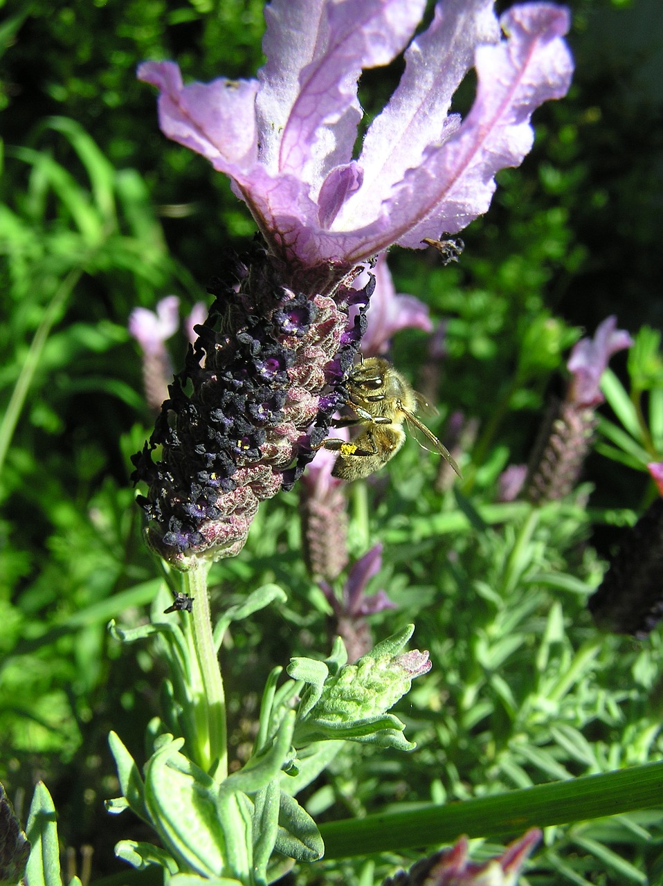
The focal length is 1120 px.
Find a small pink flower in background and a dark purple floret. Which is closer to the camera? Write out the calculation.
Small pink flower in background: pixel (574, 417), depth ≈ 17.3 cm
Dark purple floret: pixel (247, 403), depth ≈ 9.9 cm
Comparison: 9.9 < 17.3
Closer to the camera: dark purple floret
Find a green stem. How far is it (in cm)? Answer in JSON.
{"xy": [209, 673], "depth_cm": 11.1}
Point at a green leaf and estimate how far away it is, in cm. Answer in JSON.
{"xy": [188, 810], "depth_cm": 10.5}
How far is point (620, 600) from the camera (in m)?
0.145
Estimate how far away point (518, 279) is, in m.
0.256
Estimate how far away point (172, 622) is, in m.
0.113
